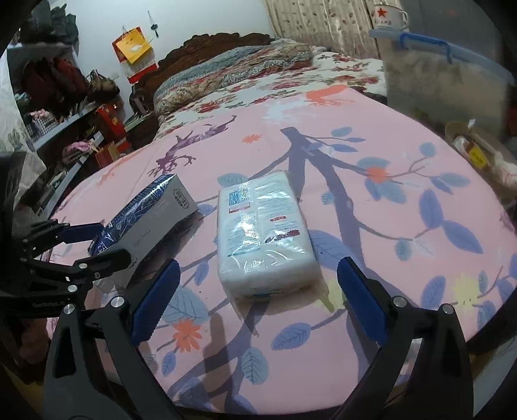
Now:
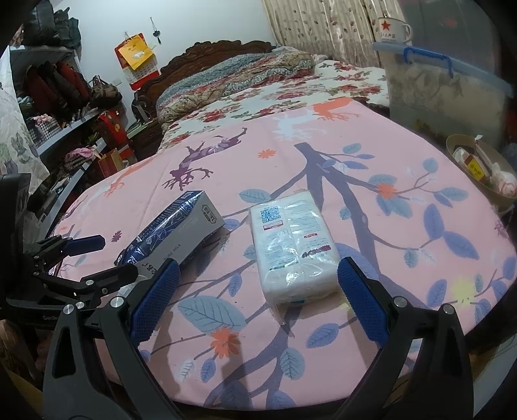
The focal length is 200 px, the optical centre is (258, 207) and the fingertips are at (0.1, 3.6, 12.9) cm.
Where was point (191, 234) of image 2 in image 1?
[161, 219]
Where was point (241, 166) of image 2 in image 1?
[223, 151]
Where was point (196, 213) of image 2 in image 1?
[167, 197]
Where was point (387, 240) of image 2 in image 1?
[375, 229]
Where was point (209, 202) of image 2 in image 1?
[182, 186]
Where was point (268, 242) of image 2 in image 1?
[232, 225]
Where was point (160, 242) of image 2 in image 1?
[129, 227]
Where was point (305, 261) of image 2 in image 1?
[269, 247]
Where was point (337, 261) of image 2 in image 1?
[307, 250]
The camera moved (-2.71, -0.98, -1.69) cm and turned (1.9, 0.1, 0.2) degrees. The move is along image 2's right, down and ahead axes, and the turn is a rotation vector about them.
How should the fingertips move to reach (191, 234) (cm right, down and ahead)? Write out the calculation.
In image 1: (161, 219)
Lens distortion: too large to triangulate
Estimated depth: about 18.5 cm
Right of the camera: about -6.5 cm
Down from the camera: about 2.6 cm
Offset = (right, down, depth) - fingertips = (-6.5, 2.6, 18.5) - (0.1, 3.6, 12.9) = (-6.6, -1.0, 5.6) cm
Between the fingers? no
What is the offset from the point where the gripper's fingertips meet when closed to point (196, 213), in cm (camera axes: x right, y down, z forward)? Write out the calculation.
In image 1: (167, 197)
Lens distortion: too large to triangulate
Estimated depth: about 19.0 cm
Right of the camera: about -6.1 cm
Down from the camera: about 0.5 cm
Offset = (right, down, depth) - fingertips = (-6.1, 0.5, 19.0) - (0.1, 3.6, 12.9) = (-6.2, -3.1, 6.1) cm
Between the fingers? no
